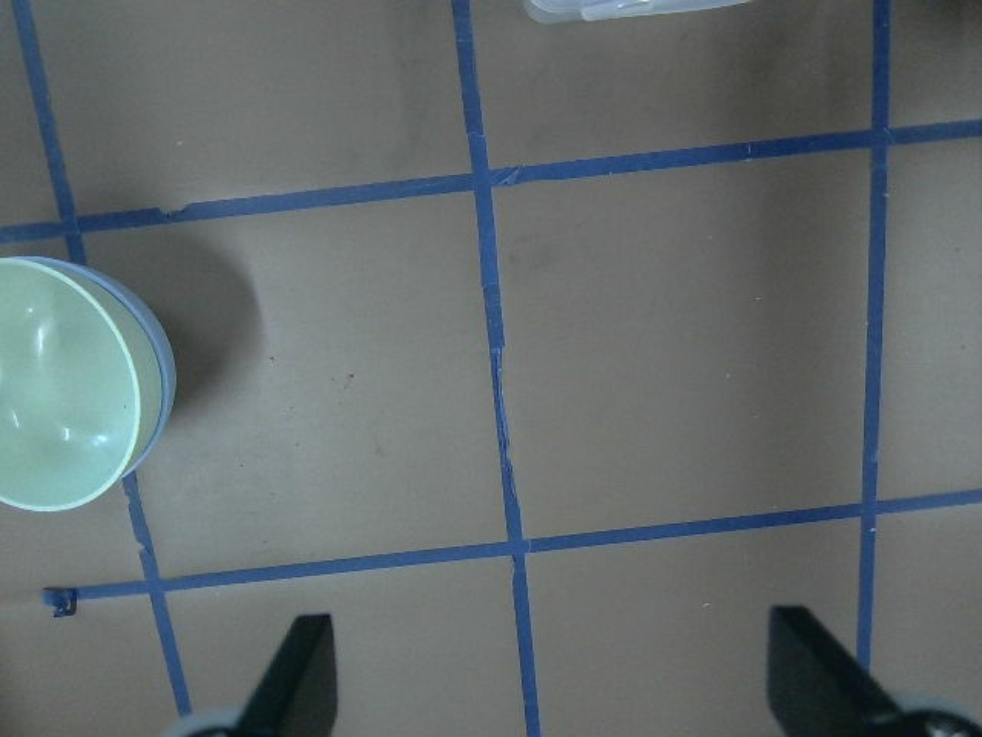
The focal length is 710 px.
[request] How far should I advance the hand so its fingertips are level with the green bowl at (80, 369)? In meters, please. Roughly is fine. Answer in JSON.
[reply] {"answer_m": 0.27}
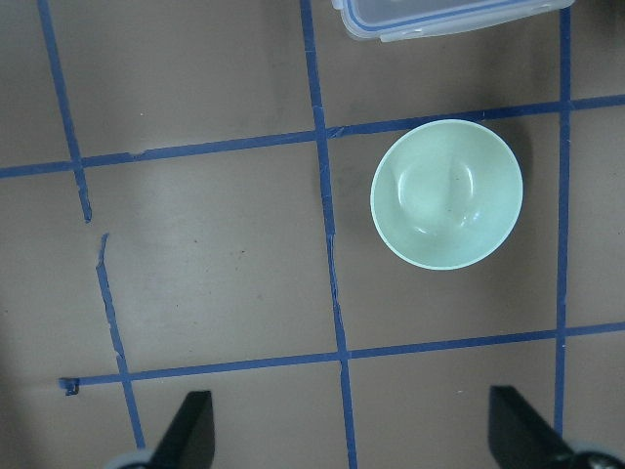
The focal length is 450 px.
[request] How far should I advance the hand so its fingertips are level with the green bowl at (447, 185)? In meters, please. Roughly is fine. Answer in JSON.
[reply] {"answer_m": 0.30}
